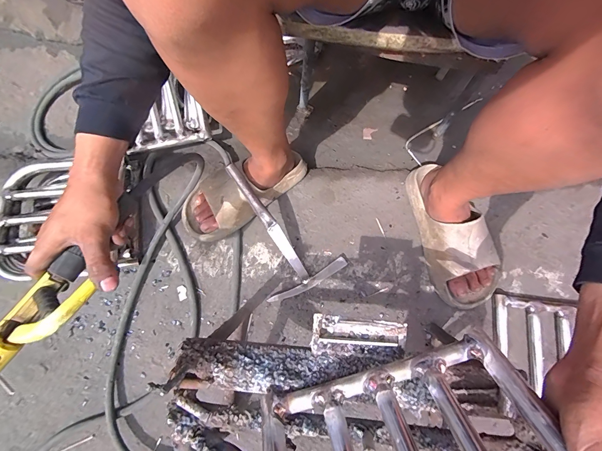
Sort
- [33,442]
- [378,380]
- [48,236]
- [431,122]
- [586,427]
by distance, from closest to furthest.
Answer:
1. [586,427]
2. [378,380]
3. [48,236]
4. [33,442]
5. [431,122]

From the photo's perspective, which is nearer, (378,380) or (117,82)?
(378,380)

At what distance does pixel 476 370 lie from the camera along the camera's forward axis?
1.045ft

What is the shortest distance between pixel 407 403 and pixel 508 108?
12.21 inches

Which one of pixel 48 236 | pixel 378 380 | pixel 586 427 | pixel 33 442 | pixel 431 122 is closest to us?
pixel 586 427

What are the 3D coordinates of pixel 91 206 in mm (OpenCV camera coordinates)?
(-231, -21, 320)

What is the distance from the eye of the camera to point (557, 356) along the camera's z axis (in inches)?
21.15

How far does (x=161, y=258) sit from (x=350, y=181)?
0.451 metres

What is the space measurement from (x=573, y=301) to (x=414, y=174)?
0.377 meters

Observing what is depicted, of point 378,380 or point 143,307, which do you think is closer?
point 378,380

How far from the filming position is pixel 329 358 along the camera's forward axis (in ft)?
1.093

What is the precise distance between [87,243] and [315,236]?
406 mm

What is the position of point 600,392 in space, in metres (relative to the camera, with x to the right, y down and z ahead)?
(0.213, 0.119, 0.206)

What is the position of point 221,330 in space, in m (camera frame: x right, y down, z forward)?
(-0.127, 0.168, 0.463)

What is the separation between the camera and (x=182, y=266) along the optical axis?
611 millimetres

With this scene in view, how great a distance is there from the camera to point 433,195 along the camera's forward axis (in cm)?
53.4

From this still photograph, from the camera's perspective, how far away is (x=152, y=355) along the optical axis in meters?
0.576

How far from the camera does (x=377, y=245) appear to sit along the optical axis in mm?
614

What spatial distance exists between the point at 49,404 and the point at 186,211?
0.454 meters

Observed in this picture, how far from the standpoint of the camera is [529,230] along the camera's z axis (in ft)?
1.998

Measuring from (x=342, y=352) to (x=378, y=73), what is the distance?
742 mm

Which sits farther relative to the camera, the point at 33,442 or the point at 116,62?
the point at 33,442

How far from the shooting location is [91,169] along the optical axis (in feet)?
1.066
